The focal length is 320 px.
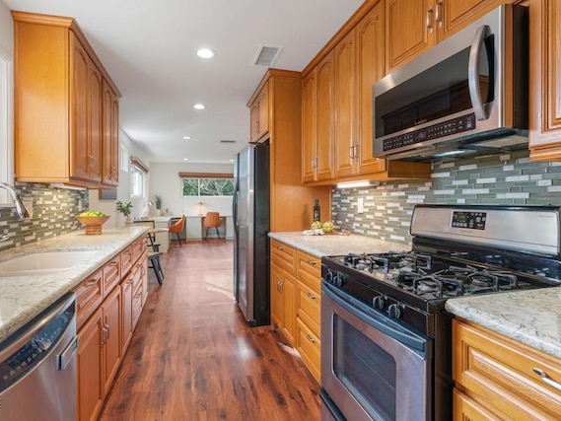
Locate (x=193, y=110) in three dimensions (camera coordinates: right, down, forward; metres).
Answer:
(-1.16, -1.32, 4.19)

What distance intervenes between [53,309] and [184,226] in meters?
8.33

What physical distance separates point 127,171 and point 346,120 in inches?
187

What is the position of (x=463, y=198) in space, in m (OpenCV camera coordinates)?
(0.95, -0.06, 1.70)

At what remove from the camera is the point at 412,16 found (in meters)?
1.61

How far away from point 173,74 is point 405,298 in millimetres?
2837

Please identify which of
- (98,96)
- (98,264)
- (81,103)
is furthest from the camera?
(98,96)

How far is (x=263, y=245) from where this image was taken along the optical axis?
2940 millimetres

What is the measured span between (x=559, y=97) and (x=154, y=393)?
91.7 inches

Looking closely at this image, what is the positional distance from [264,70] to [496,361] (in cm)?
275

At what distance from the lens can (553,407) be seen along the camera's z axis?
27.8 inches

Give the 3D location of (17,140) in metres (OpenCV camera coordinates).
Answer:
(-1.72, -0.46, 2.02)

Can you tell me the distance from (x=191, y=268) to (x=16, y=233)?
11.2 ft

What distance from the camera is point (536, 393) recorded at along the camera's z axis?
741 millimetres

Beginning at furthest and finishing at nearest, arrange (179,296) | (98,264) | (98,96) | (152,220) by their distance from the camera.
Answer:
(152,220) → (179,296) → (98,96) → (98,264)

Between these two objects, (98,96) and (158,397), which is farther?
(98,96)

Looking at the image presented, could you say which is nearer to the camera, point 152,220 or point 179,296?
point 179,296

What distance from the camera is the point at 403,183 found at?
214cm

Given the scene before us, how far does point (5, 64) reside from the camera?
1.93 metres

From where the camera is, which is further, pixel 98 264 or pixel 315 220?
pixel 315 220

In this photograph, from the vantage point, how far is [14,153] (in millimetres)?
2002

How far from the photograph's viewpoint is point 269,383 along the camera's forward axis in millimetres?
2026

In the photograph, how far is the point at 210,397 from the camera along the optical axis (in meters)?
1.86
